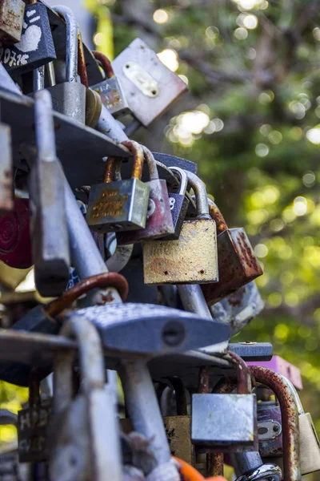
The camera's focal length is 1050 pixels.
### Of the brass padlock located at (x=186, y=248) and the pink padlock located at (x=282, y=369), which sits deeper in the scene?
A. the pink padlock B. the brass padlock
A.

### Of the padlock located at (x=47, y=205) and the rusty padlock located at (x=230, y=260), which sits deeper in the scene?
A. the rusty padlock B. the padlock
A.

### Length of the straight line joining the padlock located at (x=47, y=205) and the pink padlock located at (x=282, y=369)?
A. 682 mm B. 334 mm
B.

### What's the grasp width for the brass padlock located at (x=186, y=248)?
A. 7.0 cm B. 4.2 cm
B.

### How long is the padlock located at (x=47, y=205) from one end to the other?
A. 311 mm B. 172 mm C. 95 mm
C.

